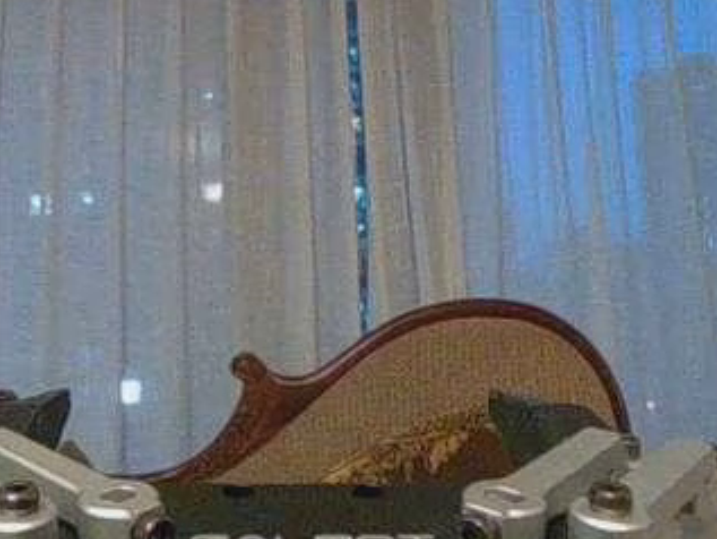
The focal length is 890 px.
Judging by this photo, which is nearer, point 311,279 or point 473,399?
point 473,399

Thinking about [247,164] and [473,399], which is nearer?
[473,399]

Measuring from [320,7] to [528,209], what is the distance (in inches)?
34.83

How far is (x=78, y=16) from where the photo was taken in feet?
8.768

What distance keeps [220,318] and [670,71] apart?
1.557 meters

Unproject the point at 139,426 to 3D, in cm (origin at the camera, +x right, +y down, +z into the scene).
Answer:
(-65.1, 46.6, 260.3)

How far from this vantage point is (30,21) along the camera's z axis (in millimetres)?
2665

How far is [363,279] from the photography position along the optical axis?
2.664 meters

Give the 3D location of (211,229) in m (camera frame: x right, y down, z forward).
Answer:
(-0.447, -0.121, 2.655)

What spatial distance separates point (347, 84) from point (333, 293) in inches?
25.15

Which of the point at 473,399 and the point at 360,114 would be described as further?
the point at 360,114

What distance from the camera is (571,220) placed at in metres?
2.724

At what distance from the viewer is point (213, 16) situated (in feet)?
8.840

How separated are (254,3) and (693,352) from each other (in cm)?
165.1

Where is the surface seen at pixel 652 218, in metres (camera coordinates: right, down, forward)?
(0.855, -0.156, 2.733)

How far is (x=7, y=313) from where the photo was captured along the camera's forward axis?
260.4 centimetres

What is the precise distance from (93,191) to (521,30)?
1.415 metres

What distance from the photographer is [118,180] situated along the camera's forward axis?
265.1cm

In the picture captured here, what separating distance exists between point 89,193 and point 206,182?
0.367m

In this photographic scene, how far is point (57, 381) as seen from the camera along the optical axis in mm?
2528

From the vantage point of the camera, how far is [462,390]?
194.3 cm
